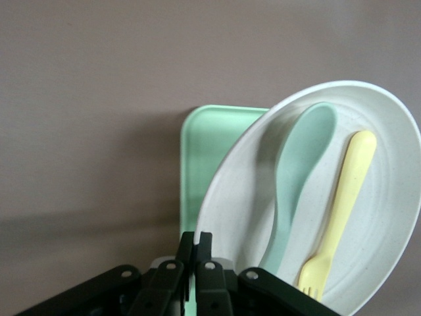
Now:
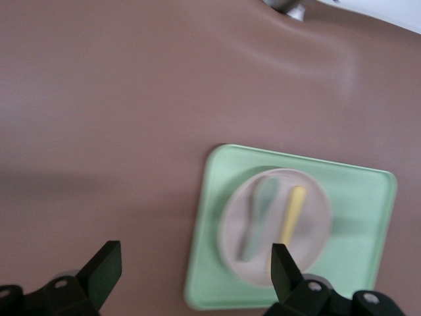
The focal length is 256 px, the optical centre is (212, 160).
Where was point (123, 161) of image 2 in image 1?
[51, 151]
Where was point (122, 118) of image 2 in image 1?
[34, 84]
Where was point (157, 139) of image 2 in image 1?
[99, 111]
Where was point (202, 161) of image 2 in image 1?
[172, 135]
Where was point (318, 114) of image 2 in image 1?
[310, 55]
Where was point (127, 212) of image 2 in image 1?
[72, 227]
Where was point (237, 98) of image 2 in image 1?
[206, 40]
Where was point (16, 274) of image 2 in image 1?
out of view
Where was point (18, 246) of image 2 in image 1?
out of view
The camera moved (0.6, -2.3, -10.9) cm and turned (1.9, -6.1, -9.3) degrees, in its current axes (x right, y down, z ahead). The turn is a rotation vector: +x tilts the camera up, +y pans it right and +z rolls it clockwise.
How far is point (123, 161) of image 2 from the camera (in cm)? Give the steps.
Match in image 1: (51, 151)
Lens distortion: small
With the camera's turn undone = (51, 151) rotated by (-1.9, 6.1, 9.3) degrees = (90, 137)
Parallax in x = 90 - 123 = -33 px
Pixels from centre = 90 - 212 = -122 px
Depth = (focal length × move right - pixels from centre × move ahead) / parallax = (256 × 0.6 - (-122) × (-10.9)) / (-33) = (153.6 - 1329.8) / (-33) = -1176.2 / (-33) = 35.6 cm
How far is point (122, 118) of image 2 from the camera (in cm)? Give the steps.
Match in image 1: (34, 84)
Lens distortion: small
With the camera's turn undone = (34, 84) rotated by (-1.9, 6.1, 9.3) degrees = (86, 74)
Parallax in y = 74 - 118 = -44 px
Pixels from centre = 74 - 160 = -86 px
Depth = (focal length × move down - pixels from centre × move ahead) / parallax = (256 × (-2.3) - (-86) × (-10.9)) / (-44) = (-588.8 - 937.4) / (-44) = -1526.2 / (-44) = 34.7 cm
